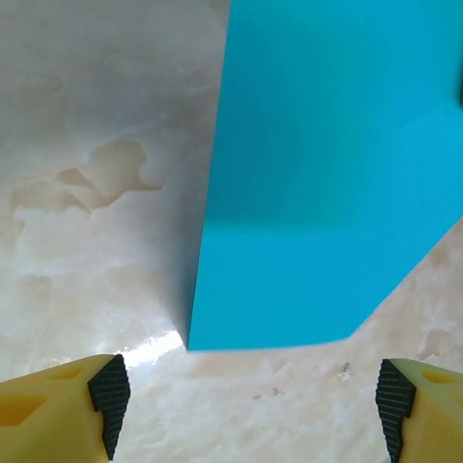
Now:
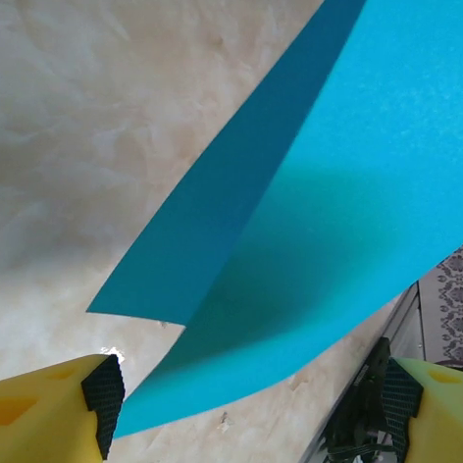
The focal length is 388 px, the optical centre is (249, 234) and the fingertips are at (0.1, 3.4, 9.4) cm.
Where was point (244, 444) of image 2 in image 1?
[363, 397]
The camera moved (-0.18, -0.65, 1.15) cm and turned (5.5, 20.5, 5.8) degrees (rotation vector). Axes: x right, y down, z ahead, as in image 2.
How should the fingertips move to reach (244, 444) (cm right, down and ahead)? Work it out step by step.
Same point in image 1: (363, 397)
Lens distortion: small, but the parallax is too slight for a reliable depth
Depth: about 28.8 cm
Right of the camera: about -0.4 cm
Down from the camera: about 15.8 cm
Offset = (right, down, depth) - fingertips = (-0.4, 15.8, 28.8) - (0.1, 3.4, 9.4) = (-0.5, 12.4, 19.4) cm
If I closed now, would that point be between the fingertips? no
